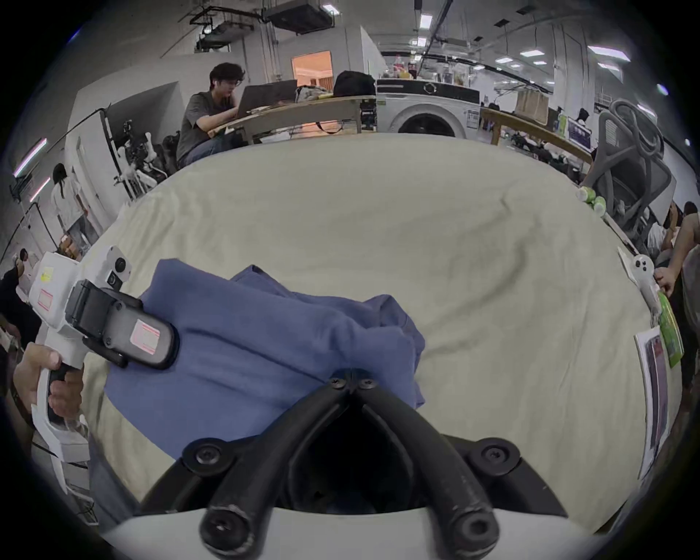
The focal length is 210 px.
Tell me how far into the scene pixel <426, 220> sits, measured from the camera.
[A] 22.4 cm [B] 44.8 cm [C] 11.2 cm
[A] 22.4 cm
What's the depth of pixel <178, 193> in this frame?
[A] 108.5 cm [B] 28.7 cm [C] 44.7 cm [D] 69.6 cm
[C] 44.7 cm
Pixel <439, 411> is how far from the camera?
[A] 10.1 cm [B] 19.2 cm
[A] 10.1 cm
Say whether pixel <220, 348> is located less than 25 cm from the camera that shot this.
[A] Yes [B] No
[A] Yes
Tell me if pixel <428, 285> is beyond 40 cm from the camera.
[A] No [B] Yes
[A] No
